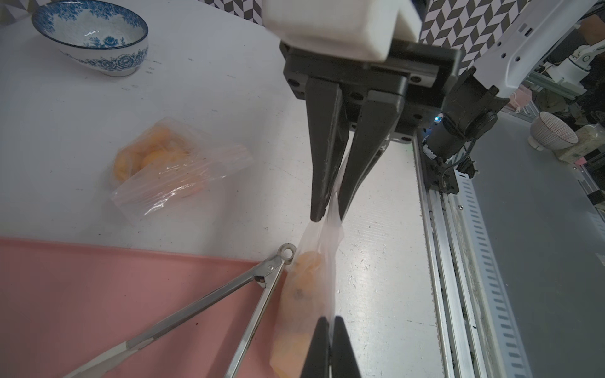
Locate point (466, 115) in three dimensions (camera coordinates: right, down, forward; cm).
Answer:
(24.4, -12.6, 34.3)

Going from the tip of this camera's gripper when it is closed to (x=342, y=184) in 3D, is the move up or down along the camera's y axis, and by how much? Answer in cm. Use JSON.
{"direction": "up", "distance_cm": 5.9}

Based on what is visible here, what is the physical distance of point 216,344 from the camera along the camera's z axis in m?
0.204

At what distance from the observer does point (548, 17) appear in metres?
0.253

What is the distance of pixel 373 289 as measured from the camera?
277 millimetres

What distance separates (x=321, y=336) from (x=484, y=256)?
15.41 inches

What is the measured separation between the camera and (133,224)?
0.234 m

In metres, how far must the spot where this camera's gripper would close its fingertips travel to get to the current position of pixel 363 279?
0.200

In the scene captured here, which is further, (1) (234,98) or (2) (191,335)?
(1) (234,98)

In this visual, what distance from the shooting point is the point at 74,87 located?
0.298m

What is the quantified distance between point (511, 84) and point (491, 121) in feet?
0.176

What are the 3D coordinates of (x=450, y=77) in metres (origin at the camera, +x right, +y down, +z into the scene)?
(0.072, -0.062, 0.114)

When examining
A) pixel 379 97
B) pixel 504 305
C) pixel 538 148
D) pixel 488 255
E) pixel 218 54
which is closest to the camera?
pixel 379 97

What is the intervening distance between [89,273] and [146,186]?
92 millimetres

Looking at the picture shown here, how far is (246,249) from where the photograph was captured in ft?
0.832

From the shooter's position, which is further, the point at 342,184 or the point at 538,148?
the point at 538,148

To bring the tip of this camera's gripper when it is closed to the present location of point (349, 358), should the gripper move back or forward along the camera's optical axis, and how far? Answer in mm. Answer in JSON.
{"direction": "back", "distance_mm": 27}

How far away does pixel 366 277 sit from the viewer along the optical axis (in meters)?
0.283

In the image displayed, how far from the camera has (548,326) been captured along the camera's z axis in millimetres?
319

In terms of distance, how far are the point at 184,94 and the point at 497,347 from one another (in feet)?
1.886

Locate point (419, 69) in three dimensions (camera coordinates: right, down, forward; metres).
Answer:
(0.056, -0.066, 0.115)

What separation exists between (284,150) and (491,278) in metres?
0.379

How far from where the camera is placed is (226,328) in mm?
213

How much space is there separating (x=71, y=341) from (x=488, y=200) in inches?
24.15

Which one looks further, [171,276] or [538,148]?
[538,148]

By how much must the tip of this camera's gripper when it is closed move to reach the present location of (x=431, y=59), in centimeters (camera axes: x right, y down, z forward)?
(6.1, -12.0, 1.8)

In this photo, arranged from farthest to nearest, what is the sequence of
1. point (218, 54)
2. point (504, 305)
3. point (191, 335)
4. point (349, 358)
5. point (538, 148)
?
1. point (538, 148)
2. point (218, 54)
3. point (504, 305)
4. point (191, 335)
5. point (349, 358)
